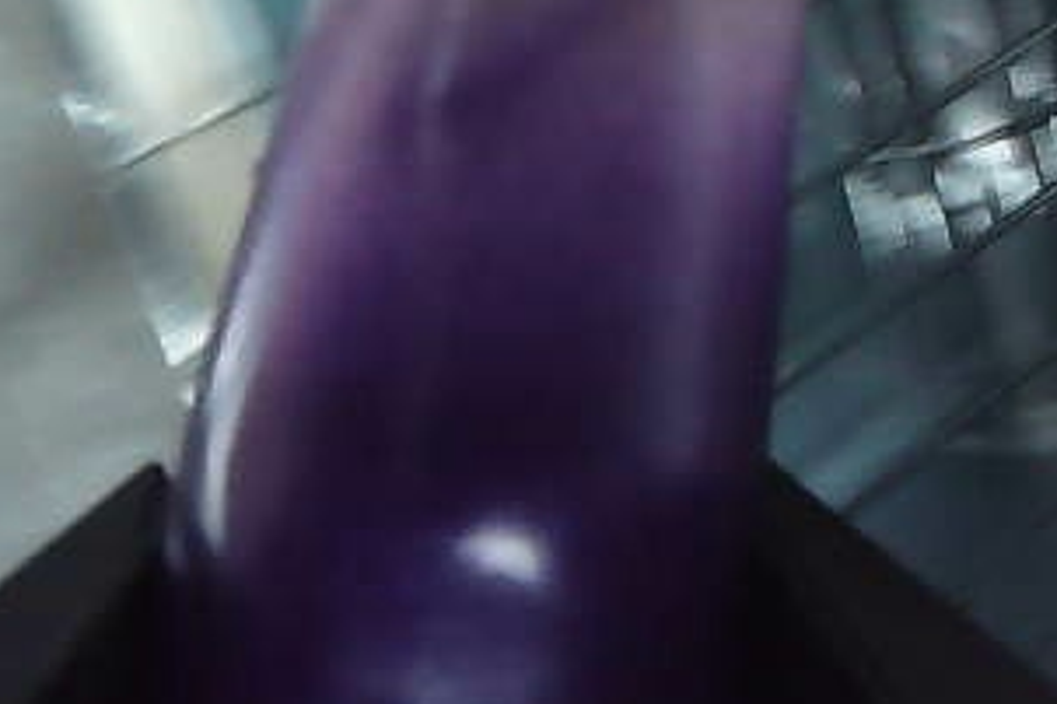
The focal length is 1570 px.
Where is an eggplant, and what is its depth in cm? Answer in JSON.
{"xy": [502, 453], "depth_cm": 8.7}
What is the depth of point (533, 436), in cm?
8.7
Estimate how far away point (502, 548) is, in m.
0.087
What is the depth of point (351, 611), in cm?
8.7
